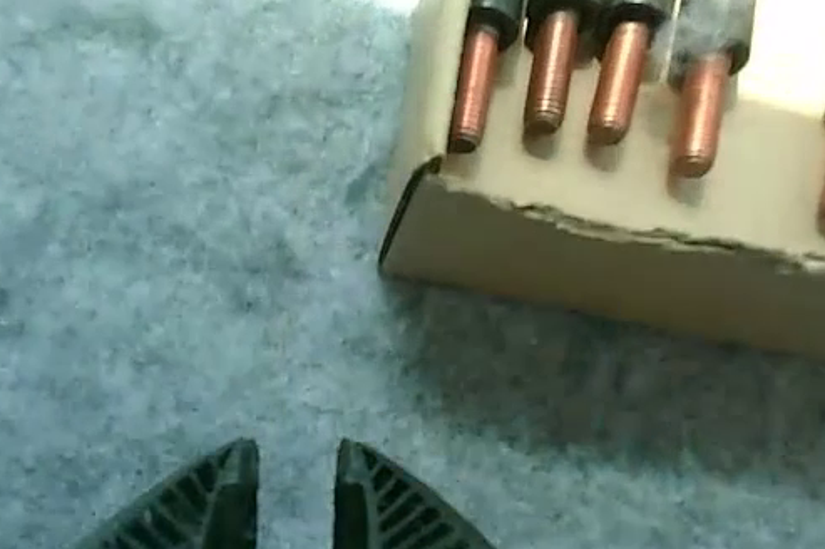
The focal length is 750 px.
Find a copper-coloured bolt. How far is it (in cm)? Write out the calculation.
Pixel: (558, 35)
Endpoints: (543, 135), (559, 10)
Apparent size = sqrt((559 - 543)**2 + (135 - 10)**2) = 126 px
Physical size ~ 3.1 cm
Distance = focal length * physical size / apparent size = 750 * 3.1 / 126 = 18.5 cm
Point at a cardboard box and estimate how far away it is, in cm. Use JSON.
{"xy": [573, 228], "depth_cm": 12.9}
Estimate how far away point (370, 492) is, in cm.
11.2
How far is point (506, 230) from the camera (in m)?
0.14
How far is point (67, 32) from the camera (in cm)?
18.5
